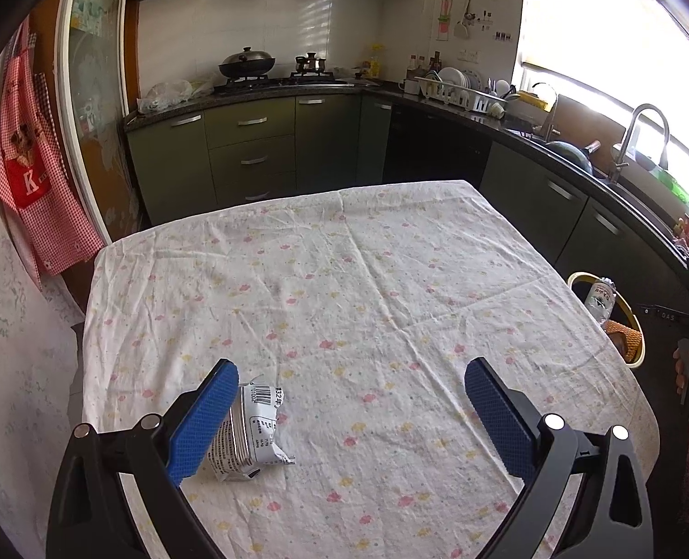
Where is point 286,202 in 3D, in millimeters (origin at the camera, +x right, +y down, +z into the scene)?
(-77, -101, 355)

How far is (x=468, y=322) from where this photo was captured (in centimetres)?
26.1

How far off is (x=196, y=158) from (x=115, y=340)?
1.260 meters

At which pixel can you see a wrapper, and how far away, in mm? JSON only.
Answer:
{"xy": [255, 432], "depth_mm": 150}

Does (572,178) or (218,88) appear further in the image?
(218,88)

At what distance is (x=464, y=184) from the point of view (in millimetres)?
455

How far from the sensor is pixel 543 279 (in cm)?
31.8

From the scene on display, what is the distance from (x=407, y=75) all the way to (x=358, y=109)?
0.443 metres

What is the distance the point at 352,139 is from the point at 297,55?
2.515ft

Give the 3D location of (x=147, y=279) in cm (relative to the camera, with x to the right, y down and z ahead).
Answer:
(-22.7, -0.2, 26.6)

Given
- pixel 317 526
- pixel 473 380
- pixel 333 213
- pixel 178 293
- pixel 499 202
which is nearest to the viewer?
pixel 473 380

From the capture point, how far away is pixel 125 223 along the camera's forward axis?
0.885 m

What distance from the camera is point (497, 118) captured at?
1.051 meters

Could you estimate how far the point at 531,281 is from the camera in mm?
315

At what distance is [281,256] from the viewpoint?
12.44 inches

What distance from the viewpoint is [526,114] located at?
1016 mm

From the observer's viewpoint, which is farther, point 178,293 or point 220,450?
point 178,293

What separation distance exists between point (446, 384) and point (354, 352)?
8.4cm
